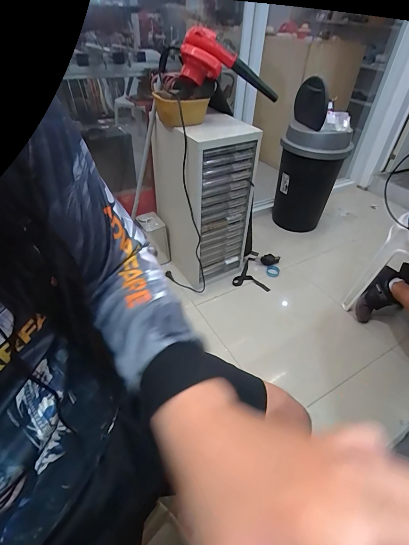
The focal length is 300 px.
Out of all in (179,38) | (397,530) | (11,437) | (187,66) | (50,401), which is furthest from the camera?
(179,38)

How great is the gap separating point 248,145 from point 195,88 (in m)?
0.28

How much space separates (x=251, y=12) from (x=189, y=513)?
5.395ft

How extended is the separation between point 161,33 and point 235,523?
1912 millimetres

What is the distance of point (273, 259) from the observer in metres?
1.61

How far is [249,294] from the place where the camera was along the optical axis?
1.52 m

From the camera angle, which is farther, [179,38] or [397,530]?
[179,38]

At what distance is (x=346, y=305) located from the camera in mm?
1442

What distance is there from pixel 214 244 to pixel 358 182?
161.5 centimetres

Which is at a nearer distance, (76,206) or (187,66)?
(76,206)

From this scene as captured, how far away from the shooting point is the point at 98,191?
11.38 inches

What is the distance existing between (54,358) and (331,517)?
0.27 meters

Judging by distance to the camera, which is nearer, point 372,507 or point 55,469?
point 372,507

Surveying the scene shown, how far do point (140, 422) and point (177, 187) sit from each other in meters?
0.96

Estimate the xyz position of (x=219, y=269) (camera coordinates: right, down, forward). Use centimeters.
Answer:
(7.7, -1.3, 150.3)

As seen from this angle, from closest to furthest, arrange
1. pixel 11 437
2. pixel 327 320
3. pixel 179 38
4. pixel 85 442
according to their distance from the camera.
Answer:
pixel 11 437 → pixel 85 442 → pixel 327 320 → pixel 179 38

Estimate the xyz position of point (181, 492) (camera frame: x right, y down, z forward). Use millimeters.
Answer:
(-15, 141, 192)

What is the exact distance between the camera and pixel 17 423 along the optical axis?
262 mm

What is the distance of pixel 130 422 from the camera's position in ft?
1.32

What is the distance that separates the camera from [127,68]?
1.45 m

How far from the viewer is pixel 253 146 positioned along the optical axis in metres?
1.16

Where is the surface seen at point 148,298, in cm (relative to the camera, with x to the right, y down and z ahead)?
(-5.8, 2.7, 31.3)

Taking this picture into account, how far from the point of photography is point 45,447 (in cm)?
28.0
